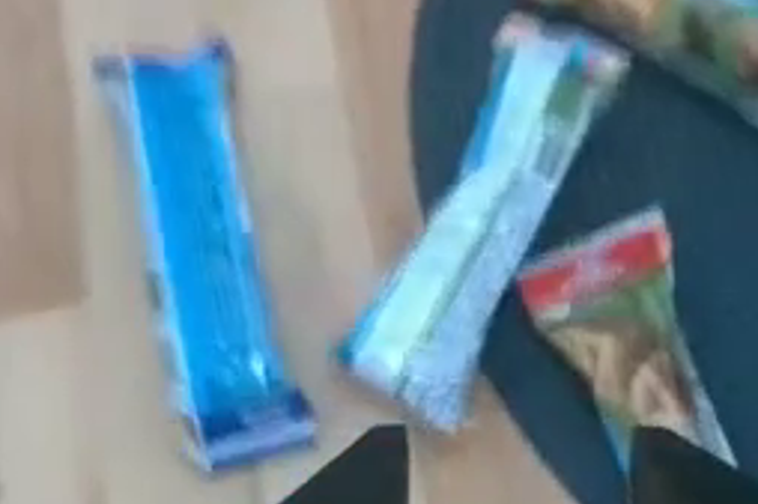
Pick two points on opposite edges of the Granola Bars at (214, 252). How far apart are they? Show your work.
Physical size ≈ 3.1 cm
Endpoints: (148, 268), (258, 242)
Size in pixels = √((258 - 148)² + (268 - 242)²) = 113 px
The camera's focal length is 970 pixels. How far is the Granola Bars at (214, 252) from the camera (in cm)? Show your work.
Depth = focal length × physical size / size in pixels = 970 × 3.1 / 113 = 26.6 cm
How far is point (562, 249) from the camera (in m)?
0.278
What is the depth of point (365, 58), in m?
0.309
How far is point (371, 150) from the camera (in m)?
0.298
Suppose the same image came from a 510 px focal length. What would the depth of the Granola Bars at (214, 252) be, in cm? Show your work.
Depth = focal length × physical size / size in pixels = 510 × 3.1 / 113 = 14.0 cm
